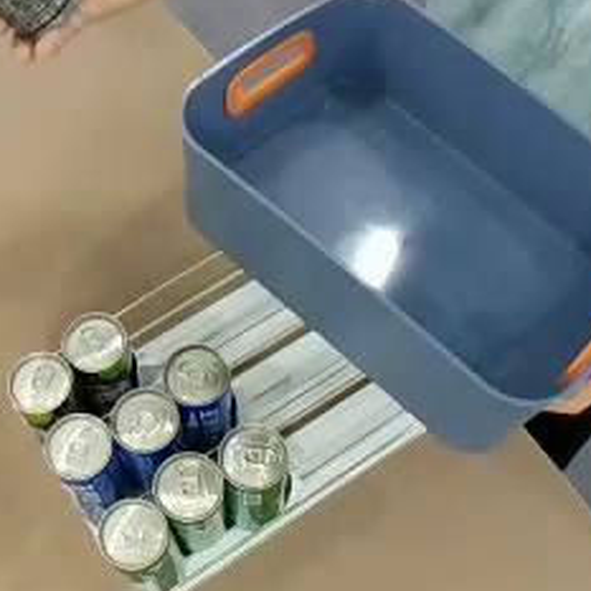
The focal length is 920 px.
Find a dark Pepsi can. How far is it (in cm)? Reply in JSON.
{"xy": [145, 414], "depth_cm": 66.1}
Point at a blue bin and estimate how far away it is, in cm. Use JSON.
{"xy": [412, 201], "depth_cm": 66.4}
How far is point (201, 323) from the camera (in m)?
0.85
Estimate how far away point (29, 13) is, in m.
0.52
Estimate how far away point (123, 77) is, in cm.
95.7
